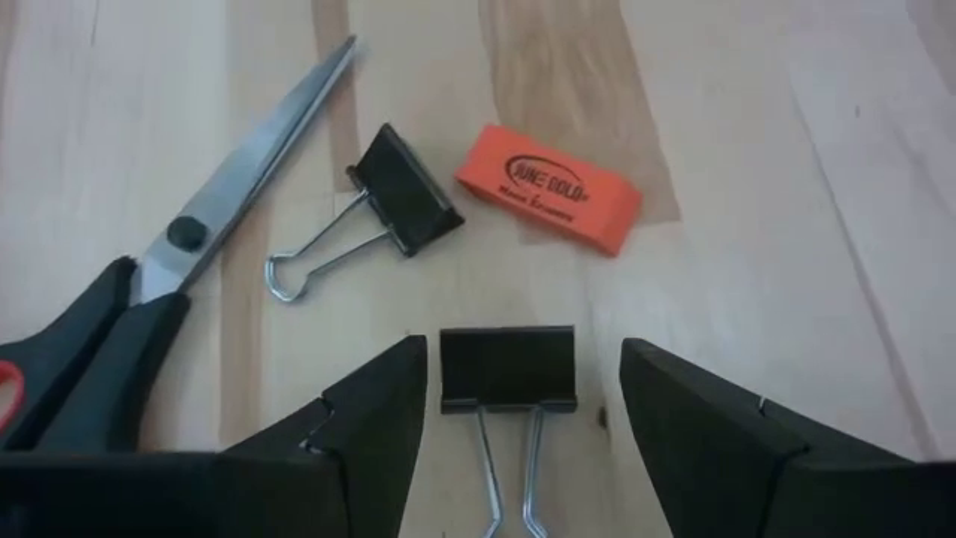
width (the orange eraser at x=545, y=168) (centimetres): 2.1
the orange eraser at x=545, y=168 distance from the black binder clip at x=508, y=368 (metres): 0.057
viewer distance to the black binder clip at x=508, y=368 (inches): 4.6
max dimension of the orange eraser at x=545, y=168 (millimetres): 51
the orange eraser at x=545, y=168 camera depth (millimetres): 136
